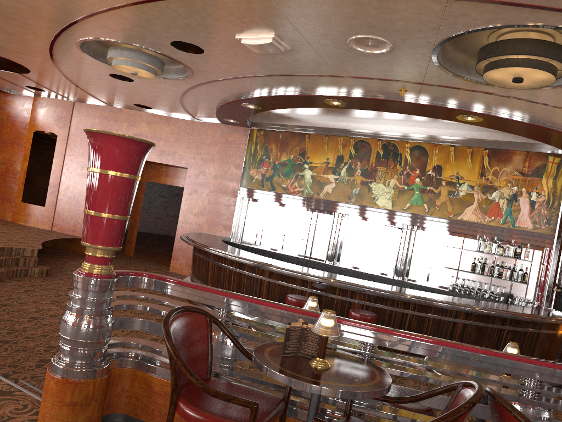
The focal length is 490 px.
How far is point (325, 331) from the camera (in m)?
2.14
